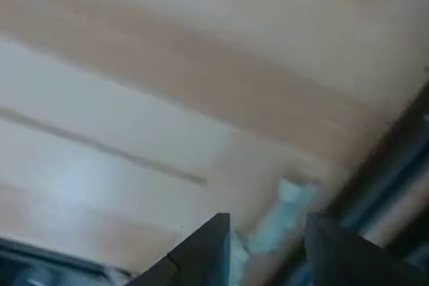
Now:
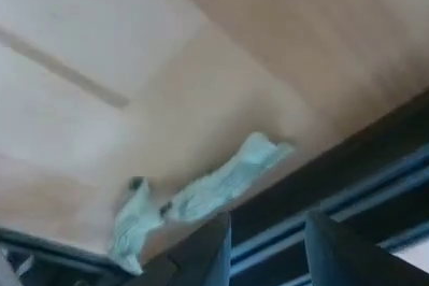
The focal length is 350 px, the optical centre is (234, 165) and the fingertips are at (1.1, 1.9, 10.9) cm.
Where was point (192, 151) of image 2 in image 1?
[251, 201]
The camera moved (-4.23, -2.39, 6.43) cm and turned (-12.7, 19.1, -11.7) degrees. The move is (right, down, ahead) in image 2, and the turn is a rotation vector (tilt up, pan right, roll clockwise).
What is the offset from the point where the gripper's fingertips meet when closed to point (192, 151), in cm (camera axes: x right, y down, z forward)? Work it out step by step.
Match in image 1: (251, 201)
Lens distortion: small
Corrected for the turn = (251, 201) rotated by (12.7, -19.1, 11.7) degrees = (132, 113)
Shift in x = 132 - 192 = -60 px
Pixels from centre = 132 - 234 = -102 px
Depth = (focal length * move right - pixels from centre * move ahead) / shift = (350 * (-4.23) - (-102) * 6.43) / (-60) = (-1480.5 - (-655.86)) / (-60) = -824.64 / (-60) = 13.7 cm
Right of the camera = (x - centre x) * depth / focal length = (192 - 234) * 13.7 / 350 = -1.6 cm
Down from the camera = (y - centre y) * depth / focal length = (151 - 165) * 13.7 / 350 = -0.5 cm
From the fingertips = (right, down, depth) - fingertips = (-1.6, -0.5, 13.7) - (1.1, 1.9, 10.9) = (-2.7, -2.4, 2.8) cm
Between the fingers? no
